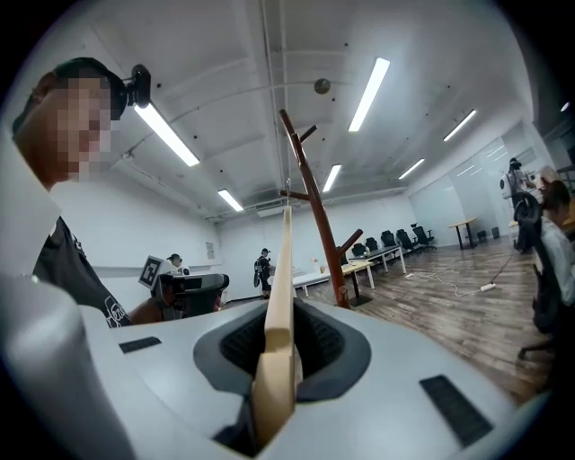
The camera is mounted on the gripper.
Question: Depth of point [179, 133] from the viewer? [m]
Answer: 1.52 metres

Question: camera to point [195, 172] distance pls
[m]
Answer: 2.44 metres

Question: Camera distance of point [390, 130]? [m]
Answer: 2.57 metres

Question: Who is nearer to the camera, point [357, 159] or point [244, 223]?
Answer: point [357, 159]

